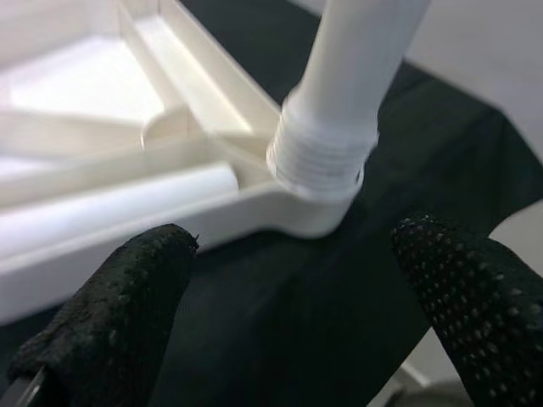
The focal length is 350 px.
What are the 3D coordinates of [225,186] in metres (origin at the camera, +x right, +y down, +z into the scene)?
(-0.026, -0.009, 0.179)

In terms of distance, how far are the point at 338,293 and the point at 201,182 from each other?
89mm

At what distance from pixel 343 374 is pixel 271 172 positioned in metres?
0.104

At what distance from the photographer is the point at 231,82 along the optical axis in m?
0.266

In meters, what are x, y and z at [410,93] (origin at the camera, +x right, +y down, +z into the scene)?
(0.128, -0.105, 0.332)

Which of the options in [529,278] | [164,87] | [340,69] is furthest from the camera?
[164,87]

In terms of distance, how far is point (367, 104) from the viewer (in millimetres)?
158

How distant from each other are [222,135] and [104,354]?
0.514 feet

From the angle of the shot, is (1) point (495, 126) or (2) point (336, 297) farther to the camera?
(1) point (495, 126)

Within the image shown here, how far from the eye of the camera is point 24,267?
120 mm

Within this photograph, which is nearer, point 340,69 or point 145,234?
point 145,234

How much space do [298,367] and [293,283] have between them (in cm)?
3.8

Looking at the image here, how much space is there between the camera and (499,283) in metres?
0.064

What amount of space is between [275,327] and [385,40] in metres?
0.130

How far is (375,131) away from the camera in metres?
0.174

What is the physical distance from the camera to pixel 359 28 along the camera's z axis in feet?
0.436

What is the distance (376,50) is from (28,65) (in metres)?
0.253

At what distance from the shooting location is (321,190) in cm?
18.2

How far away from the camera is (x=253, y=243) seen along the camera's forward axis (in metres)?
0.185

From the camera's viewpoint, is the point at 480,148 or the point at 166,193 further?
the point at 480,148

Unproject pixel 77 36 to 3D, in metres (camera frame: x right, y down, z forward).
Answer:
(-0.164, -0.138, 0.285)

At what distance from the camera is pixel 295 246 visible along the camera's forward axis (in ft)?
0.615

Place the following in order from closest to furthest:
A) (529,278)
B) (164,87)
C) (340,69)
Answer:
(529,278) < (340,69) < (164,87)
